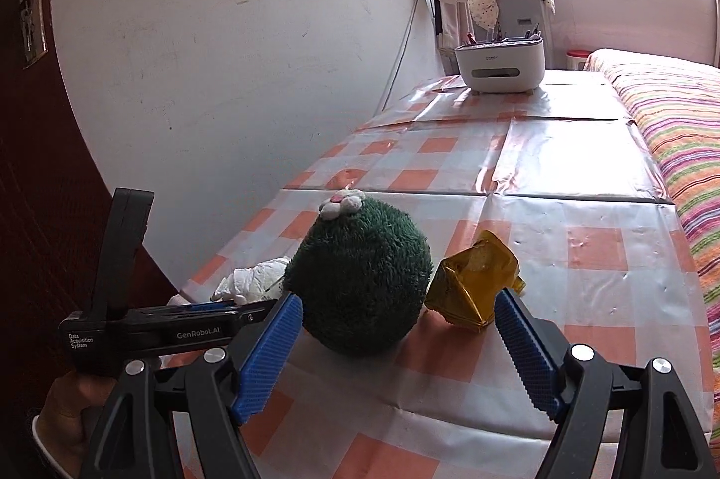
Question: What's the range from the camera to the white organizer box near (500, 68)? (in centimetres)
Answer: 58 centimetres

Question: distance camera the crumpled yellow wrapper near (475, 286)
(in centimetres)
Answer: 20 centimetres

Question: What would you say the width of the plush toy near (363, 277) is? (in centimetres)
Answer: 9 centimetres

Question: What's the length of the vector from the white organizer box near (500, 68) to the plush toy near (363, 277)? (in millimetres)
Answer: 589 millimetres

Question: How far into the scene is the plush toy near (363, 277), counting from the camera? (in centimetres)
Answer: 17 centimetres

